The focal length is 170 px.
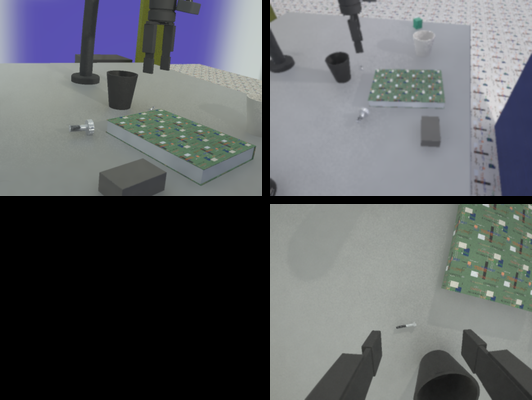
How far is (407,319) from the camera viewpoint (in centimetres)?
23.5

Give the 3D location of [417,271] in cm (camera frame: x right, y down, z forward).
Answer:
(2.2, -4.1, 22.6)

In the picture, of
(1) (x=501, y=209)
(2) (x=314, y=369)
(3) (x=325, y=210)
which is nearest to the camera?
(1) (x=501, y=209)

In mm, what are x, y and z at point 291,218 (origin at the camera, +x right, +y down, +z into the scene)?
(-185, -138, 224)

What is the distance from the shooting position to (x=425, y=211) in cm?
21.5

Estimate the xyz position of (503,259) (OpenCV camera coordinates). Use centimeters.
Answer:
(13.5, -5.7, 19.3)

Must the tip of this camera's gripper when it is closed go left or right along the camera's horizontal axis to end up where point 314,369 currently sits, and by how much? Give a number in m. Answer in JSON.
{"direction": "left", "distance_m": 0.169}

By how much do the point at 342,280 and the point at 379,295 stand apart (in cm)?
5.8

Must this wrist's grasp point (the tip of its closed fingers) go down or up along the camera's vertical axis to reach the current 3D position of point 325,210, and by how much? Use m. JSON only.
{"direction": "up", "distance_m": 0.175}

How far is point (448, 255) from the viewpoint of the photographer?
0.723 ft

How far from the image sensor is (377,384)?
250mm

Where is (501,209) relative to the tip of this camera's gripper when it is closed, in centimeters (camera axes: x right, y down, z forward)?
(11.9, -16.3, 4.7)

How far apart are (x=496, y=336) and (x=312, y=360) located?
30.1 centimetres

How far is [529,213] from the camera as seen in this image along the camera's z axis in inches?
7.10

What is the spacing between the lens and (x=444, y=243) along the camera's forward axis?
0.22m

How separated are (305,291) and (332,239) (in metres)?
0.09

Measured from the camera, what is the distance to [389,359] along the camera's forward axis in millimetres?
243

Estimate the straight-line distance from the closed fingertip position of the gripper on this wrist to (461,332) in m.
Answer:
0.12

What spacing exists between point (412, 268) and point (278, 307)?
234 millimetres

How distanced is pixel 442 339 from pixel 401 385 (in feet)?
0.33

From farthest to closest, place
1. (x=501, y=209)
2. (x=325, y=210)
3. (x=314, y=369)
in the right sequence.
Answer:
(x=314, y=369) → (x=325, y=210) → (x=501, y=209)

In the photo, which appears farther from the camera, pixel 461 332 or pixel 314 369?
pixel 314 369

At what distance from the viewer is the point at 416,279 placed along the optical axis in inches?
8.95

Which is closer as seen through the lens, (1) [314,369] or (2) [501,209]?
(2) [501,209]

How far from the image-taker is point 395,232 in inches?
8.68

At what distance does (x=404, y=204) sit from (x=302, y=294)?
8.04 inches
